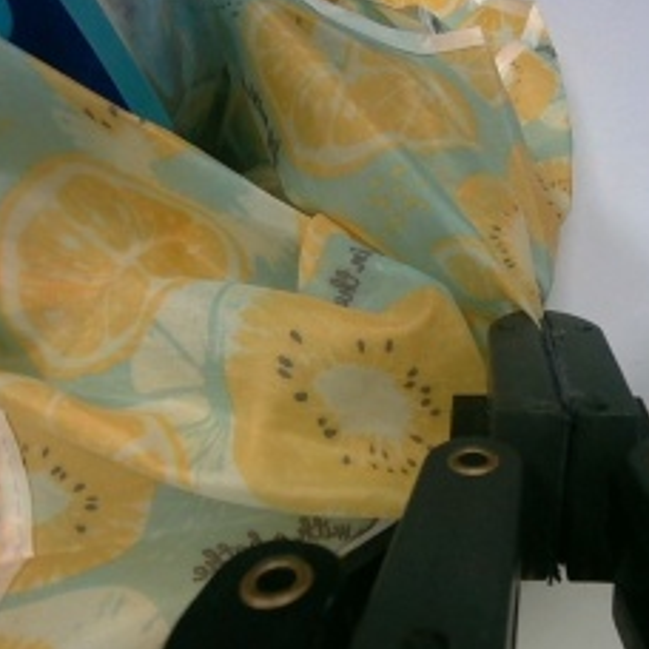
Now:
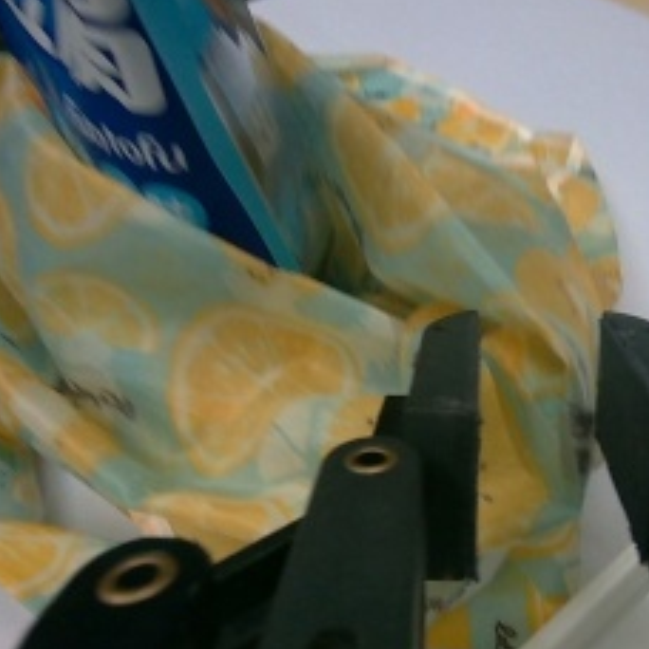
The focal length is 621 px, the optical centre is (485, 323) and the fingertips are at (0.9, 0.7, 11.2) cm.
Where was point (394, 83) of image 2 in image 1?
out of view
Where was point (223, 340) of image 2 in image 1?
[70, 204]
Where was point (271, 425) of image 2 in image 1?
[149, 321]
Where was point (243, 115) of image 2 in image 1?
out of view
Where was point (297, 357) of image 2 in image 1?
[169, 233]
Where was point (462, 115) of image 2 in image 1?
out of view
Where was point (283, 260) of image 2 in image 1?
[137, 98]
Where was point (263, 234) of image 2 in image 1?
[101, 54]
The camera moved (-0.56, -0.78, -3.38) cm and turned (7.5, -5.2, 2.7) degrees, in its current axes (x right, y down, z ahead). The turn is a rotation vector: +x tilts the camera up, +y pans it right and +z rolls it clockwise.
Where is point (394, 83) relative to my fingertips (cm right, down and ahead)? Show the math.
In image 1: out of view, so can't triangulate
Depth by eye: about 32.3 cm
Right of the camera = (x - centre x) * depth / focal length = (394 - 485) * 32.3 / 621 = -4.7 cm
Down from the camera = (y - centre y) * depth / focal length = (83 - 323) * 32.3 / 621 = -12.5 cm
From the fingertips = (right, down, depth) - fingertips = (-4.7, -12.5, 32.3) - (0.9, 0.7, 11.2) = (-5.6, -13.2, 21.1) cm
If I closed now, would that point be between the fingertips? no
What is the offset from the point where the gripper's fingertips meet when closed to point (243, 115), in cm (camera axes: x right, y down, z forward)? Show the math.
In image 1: out of view, so can't triangulate
Depth by eye: about 13.2 cm
Right of the camera = (x - centre x) * depth / focal length = (243 - 485) * 13.2 / 621 = -5.1 cm
Down from the camera = (y - centre y) * depth / focal length = (115 - 323) * 13.2 / 621 = -4.4 cm
From the fingertips = (right, down, depth) - fingertips = (-5.1, -4.4, 13.2) - (0.9, 0.7, 11.2) = (-6.0, -5.1, 2.0) cm
If I closed now, would that point be between the fingertips? no
